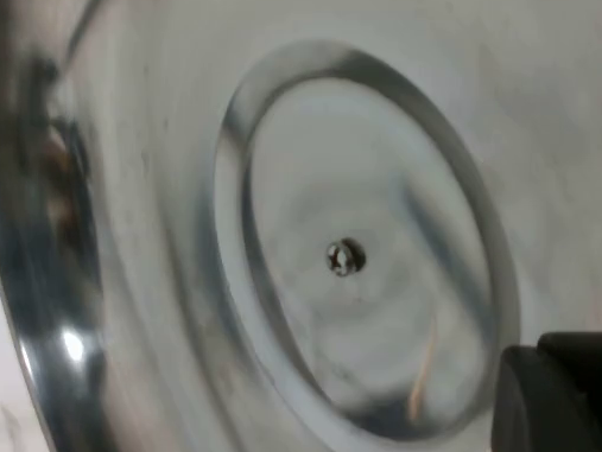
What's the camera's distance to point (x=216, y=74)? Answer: 20.0 centimeters
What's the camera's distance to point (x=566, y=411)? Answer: 8.9 centimeters
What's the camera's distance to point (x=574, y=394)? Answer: 9.3 centimeters
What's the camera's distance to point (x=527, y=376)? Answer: 9.9 centimeters
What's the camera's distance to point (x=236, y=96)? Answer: 20.3 centimeters
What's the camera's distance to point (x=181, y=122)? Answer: 20.9 centimeters
